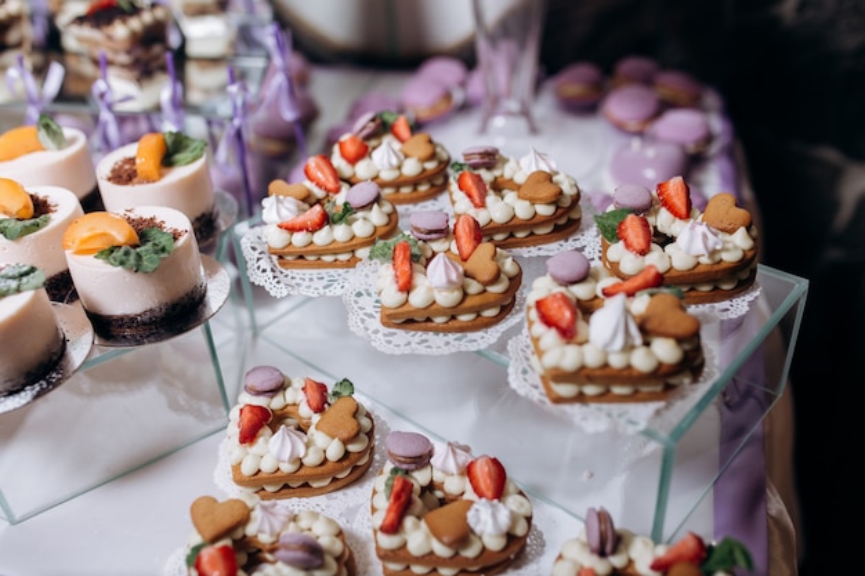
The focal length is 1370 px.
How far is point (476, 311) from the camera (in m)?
0.658
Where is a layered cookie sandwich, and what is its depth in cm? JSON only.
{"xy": [612, 346], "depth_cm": 60.4}
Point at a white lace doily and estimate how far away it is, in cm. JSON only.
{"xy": [604, 412], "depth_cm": 60.9}
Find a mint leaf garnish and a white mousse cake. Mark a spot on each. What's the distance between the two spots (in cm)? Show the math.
Mint leaf garnish: at (141, 252), depth: about 67.0 cm
White mousse cake: at (134, 268), depth: about 66.4 cm
Difference in the image plane: about 0.8 cm
Depth difference = 67.0 - 66.4 = 0.6 cm
Distance = sqrt(difference in the image plane^2 + depth difference^2) = sqrt(0.8^2 + 0.6^2) = 1.0 cm
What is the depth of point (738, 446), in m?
0.710
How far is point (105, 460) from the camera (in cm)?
71.5
